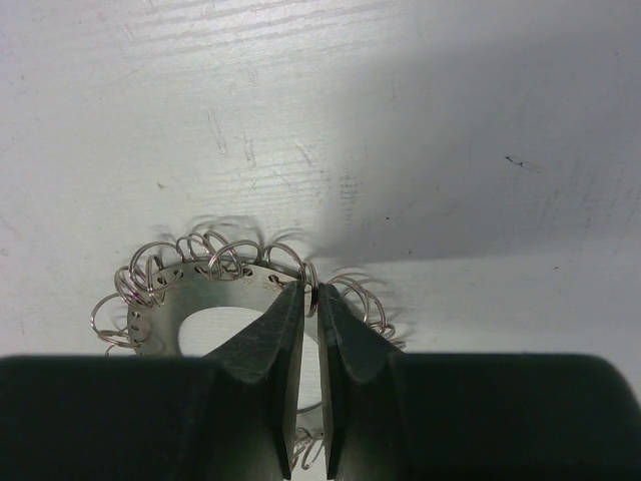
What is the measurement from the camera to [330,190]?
0.473ft

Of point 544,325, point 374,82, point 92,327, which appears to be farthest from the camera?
point 92,327

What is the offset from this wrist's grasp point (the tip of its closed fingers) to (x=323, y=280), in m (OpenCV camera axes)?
(0.005, -0.001, 0.020)

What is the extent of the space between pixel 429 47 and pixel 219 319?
0.150 m

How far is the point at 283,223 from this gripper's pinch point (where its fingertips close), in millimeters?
28

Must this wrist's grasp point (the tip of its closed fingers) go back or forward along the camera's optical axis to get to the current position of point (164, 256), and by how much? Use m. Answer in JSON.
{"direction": "forward", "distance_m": 0.030}

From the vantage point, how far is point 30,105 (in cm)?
14.8

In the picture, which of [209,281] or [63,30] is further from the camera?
[209,281]

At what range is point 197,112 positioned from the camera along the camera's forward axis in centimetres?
13.7

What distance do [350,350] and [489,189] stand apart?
83 millimetres

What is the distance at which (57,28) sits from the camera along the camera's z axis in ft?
0.423

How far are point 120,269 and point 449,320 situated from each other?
14.9 cm

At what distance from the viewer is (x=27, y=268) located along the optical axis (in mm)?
203

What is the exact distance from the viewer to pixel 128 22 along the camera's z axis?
0.405ft

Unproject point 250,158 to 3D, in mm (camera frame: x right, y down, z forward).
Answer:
(-24, -29, 143)

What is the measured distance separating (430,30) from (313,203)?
6.8cm

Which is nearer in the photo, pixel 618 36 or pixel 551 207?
pixel 618 36

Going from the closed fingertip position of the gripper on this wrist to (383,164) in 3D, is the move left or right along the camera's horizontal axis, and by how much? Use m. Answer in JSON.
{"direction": "right", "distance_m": 0.025}

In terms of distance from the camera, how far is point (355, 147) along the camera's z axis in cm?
13.3

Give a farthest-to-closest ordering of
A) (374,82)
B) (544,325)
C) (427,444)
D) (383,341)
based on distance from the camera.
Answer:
(544,325) > (374,82) > (383,341) > (427,444)

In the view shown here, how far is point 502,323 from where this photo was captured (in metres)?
0.164

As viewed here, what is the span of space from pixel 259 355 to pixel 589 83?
0.114 m

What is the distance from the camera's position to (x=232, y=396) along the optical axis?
43 mm

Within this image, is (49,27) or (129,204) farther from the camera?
(129,204)

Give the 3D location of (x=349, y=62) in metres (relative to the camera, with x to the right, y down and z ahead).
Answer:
(0.009, -0.053, 0.118)

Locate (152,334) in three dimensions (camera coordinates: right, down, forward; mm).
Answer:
(-88, 51, 209)

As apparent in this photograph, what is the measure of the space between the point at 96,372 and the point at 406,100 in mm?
113
